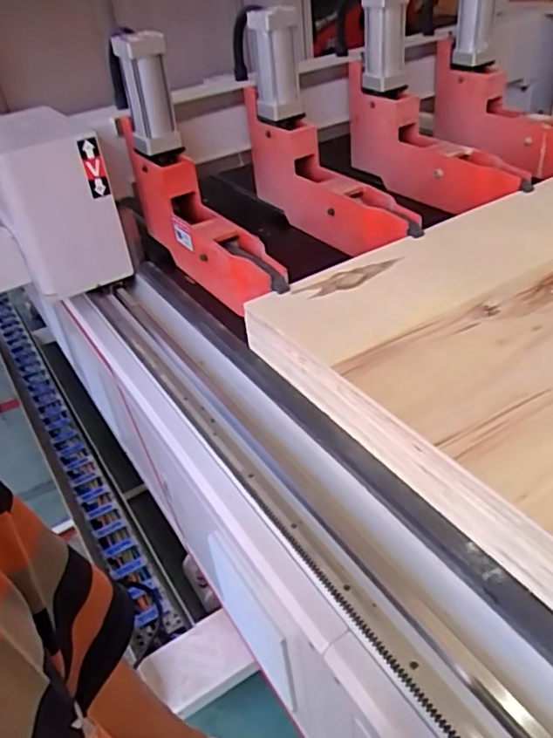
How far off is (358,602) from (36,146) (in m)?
1.210

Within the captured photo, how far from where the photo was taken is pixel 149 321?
138.8 cm

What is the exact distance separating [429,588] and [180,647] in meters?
0.824

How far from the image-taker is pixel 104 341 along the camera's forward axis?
4.904ft

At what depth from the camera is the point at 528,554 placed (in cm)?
68.8

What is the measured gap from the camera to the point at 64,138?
130.8 cm

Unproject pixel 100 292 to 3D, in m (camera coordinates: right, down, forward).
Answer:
(-0.454, -0.197, 1.527)

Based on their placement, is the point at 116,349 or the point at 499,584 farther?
the point at 116,349

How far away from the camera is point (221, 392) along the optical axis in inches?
45.88

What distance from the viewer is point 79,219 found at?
1441 mm

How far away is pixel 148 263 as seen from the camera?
1.551 meters

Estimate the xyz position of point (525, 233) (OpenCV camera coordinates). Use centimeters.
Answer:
(53.6, -29.2, 127.1)

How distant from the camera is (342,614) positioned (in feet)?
2.691

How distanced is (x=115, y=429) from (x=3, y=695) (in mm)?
1743

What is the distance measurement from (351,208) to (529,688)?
1025 mm

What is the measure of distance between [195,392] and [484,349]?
553mm

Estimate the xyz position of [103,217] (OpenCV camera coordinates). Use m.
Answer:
(-0.421, -0.368, 1.438)

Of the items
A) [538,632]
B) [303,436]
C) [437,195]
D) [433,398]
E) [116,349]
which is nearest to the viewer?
[538,632]

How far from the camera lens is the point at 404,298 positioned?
3.541 ft

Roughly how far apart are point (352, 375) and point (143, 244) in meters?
0.934

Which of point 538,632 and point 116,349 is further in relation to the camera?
point 116,349

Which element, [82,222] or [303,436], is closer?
[303,436]

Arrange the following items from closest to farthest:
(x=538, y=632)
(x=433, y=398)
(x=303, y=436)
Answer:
(x=538, y=632), (x=433, y=398), (x=303, y=436)
